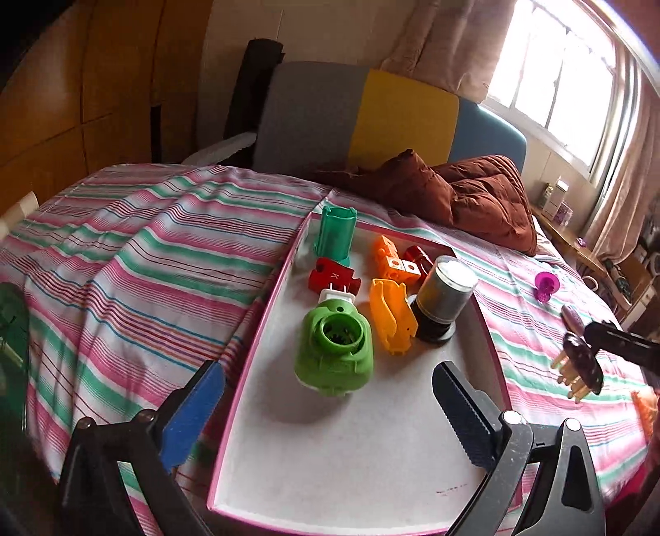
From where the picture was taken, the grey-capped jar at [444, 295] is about 18.9 cm away.
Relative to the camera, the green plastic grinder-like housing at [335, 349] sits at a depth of 14.6 cm.
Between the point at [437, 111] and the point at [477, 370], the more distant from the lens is the point at [437, 111].
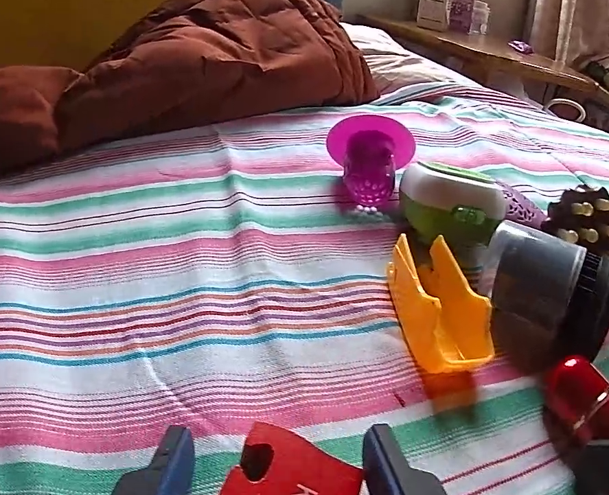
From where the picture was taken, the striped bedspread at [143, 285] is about 18.1 cm away.
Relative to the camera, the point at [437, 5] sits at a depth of 93.3 cm.
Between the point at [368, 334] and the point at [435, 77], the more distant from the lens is the point at [435, 77].
